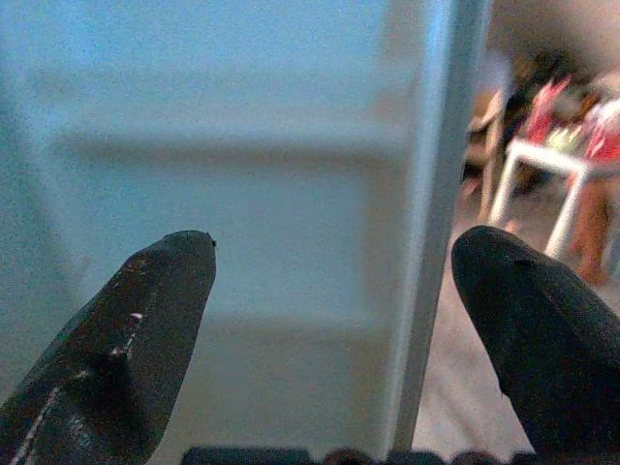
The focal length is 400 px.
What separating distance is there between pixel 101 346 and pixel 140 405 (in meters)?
0.013

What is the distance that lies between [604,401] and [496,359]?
0.081 ft

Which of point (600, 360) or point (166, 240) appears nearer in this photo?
point (600, 360)

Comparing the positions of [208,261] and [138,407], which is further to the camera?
[208,261]

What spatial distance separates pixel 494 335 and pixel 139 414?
7.2 centimetres

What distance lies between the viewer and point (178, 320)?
0.256 ft

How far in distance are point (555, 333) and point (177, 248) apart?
0.073m

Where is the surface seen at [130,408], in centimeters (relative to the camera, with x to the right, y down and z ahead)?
(-3.0, 2.9, 6.4)

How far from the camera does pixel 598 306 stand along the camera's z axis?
0.067m

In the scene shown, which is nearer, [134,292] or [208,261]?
[134,292]

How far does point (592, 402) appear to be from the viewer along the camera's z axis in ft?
0.199

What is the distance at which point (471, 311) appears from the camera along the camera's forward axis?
98mm

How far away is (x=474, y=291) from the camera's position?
0.310ft

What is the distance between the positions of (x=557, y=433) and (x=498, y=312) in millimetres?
24

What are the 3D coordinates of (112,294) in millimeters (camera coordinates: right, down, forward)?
(-35, 11, 69)

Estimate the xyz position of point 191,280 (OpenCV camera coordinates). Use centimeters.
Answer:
(-2.6, 1.1, 8.6)

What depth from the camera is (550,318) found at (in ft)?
0.224

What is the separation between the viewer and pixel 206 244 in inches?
3.93

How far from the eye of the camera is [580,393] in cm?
6.2

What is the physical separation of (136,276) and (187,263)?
0.042 ft

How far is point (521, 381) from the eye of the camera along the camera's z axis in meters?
0.076
